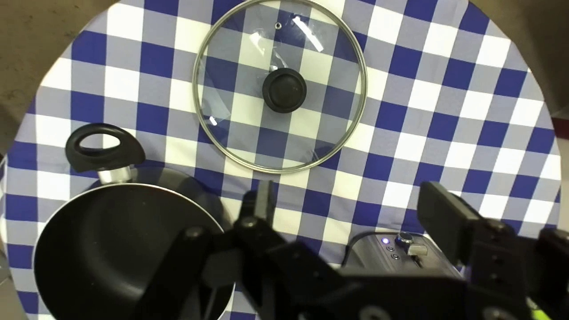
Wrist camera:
What's the depth to the light at (385, 240)?

around 51.1 centimetres

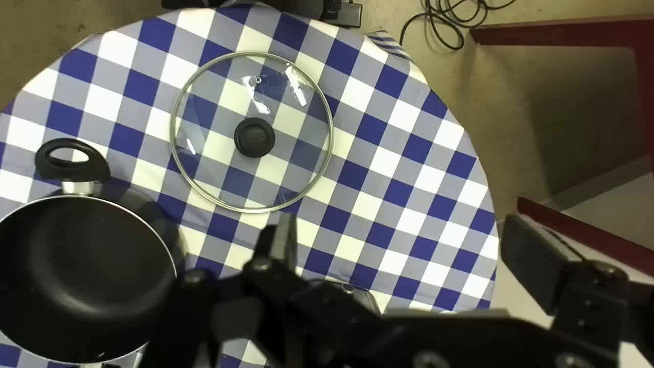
What's the depth to the point at (90, 238)?

around 57.2 centimetres

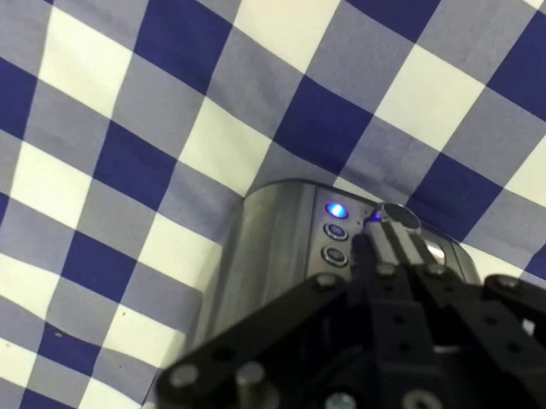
What's the depth to the point at (545, 147)?

around 21.5 centimetres

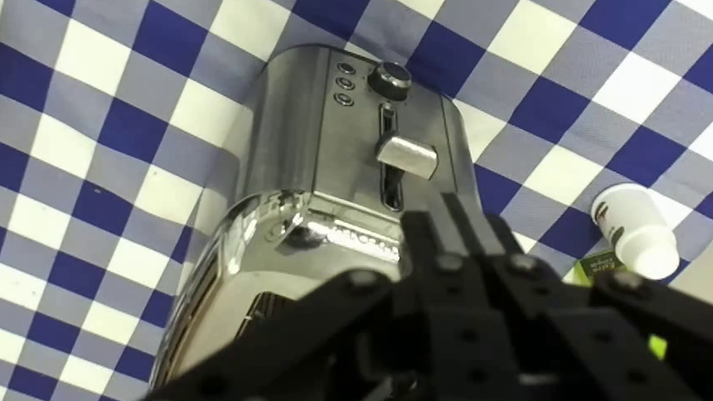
What's the depth to the white bottle at (632, 226)?

around 43.1 centimetres

